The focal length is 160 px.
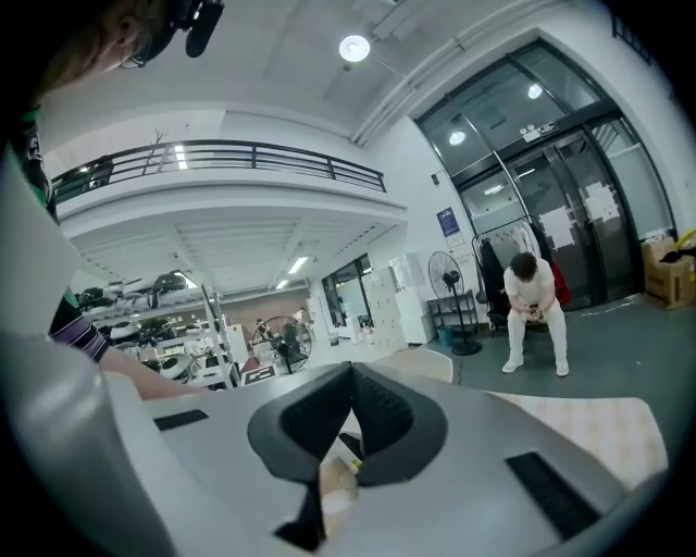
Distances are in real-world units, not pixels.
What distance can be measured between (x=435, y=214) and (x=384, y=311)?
2323mm

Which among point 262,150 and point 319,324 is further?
point 319,324

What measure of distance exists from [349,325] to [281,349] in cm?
349.2

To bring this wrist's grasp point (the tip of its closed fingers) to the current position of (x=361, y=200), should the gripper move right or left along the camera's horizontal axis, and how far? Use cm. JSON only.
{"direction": "right", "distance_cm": 18.0}

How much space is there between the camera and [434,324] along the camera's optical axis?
9.499 ft

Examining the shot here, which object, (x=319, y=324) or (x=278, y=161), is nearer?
(x=278, y=161)

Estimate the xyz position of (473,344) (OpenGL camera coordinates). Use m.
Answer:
(1.808, -0.929, -2.022)

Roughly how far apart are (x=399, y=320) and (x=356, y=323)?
216.4 centimetres

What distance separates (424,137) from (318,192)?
273.3 centimetres

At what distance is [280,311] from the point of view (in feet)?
21.623

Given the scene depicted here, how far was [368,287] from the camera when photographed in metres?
4.025

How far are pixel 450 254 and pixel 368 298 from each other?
217.1 cm

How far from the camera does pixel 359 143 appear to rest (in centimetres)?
357.8

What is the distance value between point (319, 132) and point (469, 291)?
4.620 meters

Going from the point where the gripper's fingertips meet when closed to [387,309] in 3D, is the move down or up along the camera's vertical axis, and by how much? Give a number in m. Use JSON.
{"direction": "down", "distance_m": 0.578}

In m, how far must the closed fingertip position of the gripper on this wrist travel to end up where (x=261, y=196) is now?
2.184

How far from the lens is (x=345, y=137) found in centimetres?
347.4

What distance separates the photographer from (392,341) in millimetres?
3675

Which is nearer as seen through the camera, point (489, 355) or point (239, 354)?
point (489, 355)

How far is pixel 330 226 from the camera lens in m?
3.379

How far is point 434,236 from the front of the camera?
292.0 cm

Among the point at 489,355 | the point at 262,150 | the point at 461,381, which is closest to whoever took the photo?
the point at 461,381

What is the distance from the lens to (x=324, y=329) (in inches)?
254.75

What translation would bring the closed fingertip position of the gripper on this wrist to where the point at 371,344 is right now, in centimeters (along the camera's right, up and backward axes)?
(55.2, -166.1, -420.4)

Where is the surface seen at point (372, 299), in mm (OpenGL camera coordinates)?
(516, -445, -3984)

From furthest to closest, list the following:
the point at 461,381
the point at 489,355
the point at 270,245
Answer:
the point at 270,245 > the point at 489,355 > the point at 461,381

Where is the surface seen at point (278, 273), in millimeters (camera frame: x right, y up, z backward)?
(-2411, 265, -5210)
